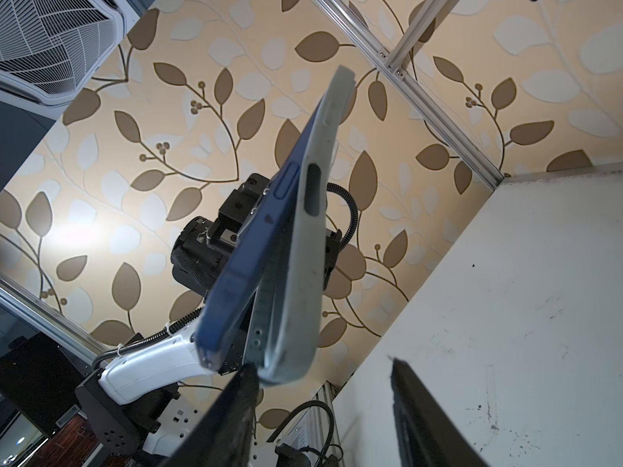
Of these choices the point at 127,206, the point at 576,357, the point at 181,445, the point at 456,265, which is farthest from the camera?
the point at 127,206

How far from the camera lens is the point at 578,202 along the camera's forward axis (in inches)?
17.80

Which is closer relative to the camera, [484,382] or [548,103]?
[484,382]

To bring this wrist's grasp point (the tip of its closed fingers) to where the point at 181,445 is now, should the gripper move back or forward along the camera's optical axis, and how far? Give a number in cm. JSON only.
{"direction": "back", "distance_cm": 3.3}

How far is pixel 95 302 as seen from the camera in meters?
0.694

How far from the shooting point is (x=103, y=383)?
0.378 meters

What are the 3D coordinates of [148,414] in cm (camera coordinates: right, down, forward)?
(-24.1, 25.1, 40.3)

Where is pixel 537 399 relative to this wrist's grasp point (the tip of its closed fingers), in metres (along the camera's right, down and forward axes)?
(0.284, 0.148, 0.229)

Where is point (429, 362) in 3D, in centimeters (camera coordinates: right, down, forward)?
(23.1, 23.3, 50.3)

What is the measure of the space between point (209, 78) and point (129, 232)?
1.371 feet

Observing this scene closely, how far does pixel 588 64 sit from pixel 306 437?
89.0 cm

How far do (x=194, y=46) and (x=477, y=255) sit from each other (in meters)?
0.825

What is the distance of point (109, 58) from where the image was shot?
2.087ft

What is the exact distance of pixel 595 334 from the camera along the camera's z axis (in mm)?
315

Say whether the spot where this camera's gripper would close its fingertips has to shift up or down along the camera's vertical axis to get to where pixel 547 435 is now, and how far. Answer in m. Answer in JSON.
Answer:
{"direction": "down", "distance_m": 0.170}

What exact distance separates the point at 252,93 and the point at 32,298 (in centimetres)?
72.5

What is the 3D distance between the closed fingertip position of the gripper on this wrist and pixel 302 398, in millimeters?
772

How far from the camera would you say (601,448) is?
0.255 m

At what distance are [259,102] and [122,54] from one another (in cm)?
33.2

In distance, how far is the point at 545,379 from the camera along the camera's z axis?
33.1 cm

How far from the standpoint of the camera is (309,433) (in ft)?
2.207

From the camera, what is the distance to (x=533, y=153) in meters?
0.573

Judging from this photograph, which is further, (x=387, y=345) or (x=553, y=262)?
(x=387, y=345)

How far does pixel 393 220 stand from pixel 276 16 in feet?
1.924

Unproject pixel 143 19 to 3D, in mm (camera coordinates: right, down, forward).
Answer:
(-403, -480, 635)

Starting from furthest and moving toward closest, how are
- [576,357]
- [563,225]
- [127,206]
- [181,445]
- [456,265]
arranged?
[127,206]
[456,265]
[563,225]
[576,357]
[181,445]

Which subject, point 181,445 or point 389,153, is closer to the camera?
point 181,445
